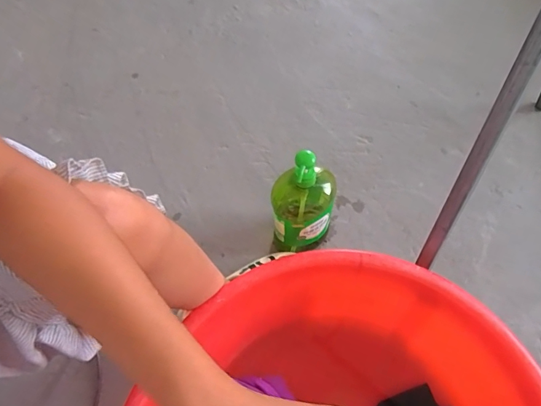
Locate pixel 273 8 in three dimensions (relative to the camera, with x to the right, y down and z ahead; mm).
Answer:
(14, -585, 1218)

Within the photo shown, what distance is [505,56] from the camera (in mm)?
1032

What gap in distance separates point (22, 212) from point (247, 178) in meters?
0.656

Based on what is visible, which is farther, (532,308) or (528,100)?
(528,100)

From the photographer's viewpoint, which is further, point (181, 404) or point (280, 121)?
point (280, 121)

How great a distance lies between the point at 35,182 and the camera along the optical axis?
278mm

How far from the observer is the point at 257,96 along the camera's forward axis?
104.3 cm

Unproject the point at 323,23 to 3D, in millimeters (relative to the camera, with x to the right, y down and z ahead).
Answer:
(156, -525, 1166)

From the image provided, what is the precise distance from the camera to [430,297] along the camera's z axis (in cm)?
59.6

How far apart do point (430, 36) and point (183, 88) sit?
714 millimetres

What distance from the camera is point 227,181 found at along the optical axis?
90.8 cm

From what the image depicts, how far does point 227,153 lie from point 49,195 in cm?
68.0

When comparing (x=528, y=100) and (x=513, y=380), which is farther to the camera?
(x=528, y=100)

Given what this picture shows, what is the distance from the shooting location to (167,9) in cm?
123.7

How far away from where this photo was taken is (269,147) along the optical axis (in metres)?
0.955

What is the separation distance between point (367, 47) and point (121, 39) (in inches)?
27.44

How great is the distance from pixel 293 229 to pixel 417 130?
1.513 feet

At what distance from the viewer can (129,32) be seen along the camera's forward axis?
119.7 centimetres

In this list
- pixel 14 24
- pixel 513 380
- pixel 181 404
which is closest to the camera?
pixel 181 404

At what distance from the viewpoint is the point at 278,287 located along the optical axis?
0.630 m

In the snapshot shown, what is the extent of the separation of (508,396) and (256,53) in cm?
97.2

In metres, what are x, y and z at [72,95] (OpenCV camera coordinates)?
(-0.516, -0.284, 1.109)

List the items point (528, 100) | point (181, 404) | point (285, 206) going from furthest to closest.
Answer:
1. point (528, 100)
2. point (285, 206)
3. point (181, 404)
